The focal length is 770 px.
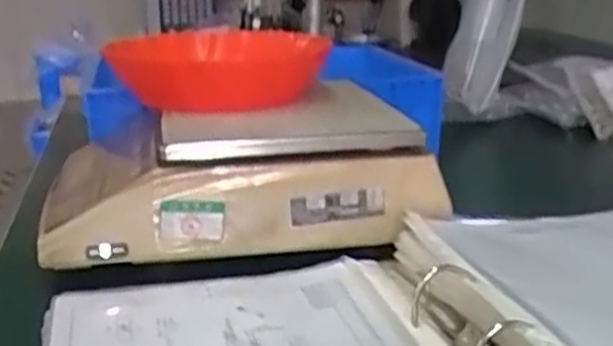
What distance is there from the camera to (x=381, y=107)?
64.9cm

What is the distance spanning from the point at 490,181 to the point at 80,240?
2.138 ft

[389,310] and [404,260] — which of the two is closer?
[389,310]

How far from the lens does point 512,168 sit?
1.031 meters

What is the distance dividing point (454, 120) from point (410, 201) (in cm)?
46.3

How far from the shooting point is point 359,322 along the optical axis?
1.655 feet

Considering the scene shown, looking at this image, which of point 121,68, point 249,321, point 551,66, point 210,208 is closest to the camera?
point 249,321

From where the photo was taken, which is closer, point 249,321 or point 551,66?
point 249,321

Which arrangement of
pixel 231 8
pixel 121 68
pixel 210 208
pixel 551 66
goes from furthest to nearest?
pixel 231 8
pixel 551 66
pixel 121 68
pixel 210 208

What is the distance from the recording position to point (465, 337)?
479 mm

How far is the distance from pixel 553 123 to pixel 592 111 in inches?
2.77

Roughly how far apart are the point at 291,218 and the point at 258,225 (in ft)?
0.089

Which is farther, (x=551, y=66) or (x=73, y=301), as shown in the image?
(x=551, y=66)

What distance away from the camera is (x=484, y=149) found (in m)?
1.022

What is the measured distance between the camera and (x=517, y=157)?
40.02 inches

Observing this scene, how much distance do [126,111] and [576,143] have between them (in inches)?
22.11

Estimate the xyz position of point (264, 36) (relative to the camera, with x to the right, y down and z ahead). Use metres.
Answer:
(-0.040, -0.132, 0.745)

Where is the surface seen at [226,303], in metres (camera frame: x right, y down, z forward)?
(-0.055, 0.089, 0.523)

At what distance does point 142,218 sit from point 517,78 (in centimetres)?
67.4

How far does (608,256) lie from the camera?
534 millimetres

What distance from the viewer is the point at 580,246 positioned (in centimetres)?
55.5

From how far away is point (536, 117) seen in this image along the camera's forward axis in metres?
1.004

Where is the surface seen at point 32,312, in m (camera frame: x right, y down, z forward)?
(-0.200, 0.102, 0.561)
